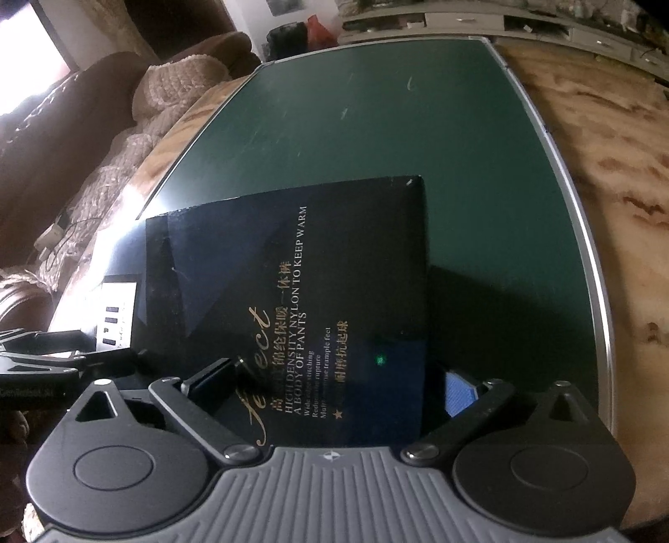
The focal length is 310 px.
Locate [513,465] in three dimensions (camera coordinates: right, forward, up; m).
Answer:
(0.036, 0.046, -0.035)

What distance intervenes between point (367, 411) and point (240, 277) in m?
0.08

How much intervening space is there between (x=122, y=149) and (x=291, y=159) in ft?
3.43

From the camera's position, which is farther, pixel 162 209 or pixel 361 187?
pixel 162 209

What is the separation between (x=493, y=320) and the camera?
0.19 metres

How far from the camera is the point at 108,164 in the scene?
3.011ft

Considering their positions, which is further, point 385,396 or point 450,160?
point 450,160

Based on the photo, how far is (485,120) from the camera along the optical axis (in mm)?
296

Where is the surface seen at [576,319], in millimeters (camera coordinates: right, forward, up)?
(172, 169, -23)

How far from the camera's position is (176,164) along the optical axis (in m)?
0.45

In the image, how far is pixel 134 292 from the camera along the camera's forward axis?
0.543 feet

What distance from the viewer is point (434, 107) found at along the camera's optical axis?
1.090ft

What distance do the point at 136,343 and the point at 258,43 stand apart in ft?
7.43

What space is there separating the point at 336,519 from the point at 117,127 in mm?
1649

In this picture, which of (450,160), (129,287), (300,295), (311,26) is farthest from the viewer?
(311,26)

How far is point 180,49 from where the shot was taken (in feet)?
5.77

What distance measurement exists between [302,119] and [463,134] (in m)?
0.22

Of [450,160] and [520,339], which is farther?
[450,160]

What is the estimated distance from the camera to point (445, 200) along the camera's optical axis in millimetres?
252

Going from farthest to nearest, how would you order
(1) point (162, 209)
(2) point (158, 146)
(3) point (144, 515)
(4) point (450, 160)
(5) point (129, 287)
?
(2) point (158, 146)
(1) point (162, 209)
(4) point (450, 160)
(5) point (129, 287)
(3) point (144, 515)

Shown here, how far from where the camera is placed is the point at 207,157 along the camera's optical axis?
0.42m

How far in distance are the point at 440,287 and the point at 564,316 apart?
0.10m

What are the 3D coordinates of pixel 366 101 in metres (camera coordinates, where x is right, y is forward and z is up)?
(0.048, 0.377, 0.258)
